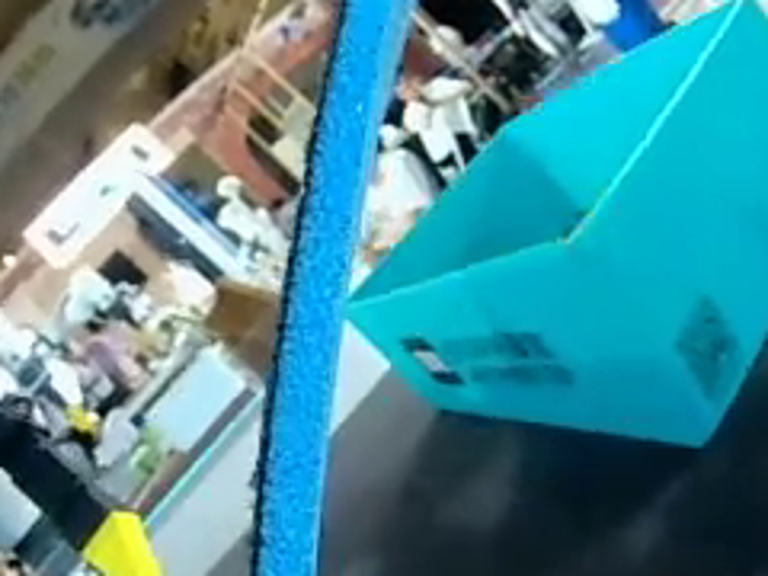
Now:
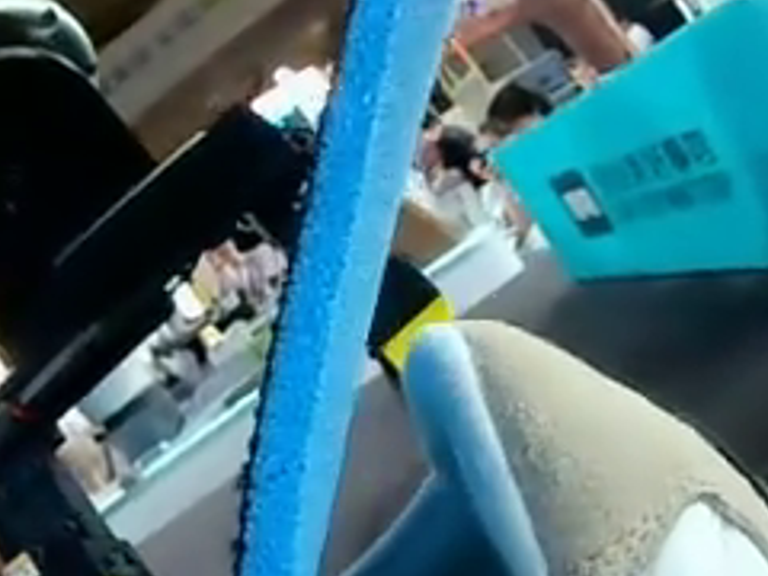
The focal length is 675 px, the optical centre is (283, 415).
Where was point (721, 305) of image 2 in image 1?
[574, 479]
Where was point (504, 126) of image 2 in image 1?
hidden
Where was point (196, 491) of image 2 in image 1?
out of view
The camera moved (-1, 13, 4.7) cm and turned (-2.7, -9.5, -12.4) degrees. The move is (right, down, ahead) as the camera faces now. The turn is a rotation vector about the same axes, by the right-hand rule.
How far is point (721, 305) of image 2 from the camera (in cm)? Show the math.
Match in image 1: (574, 479)
Lens distortion: too large to triangulate
Estimated depth: about 31.9 cm
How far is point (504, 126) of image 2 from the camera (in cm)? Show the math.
Match in image 1: hidden, so can't triangulate
Estimated depth: about 239.3 cm
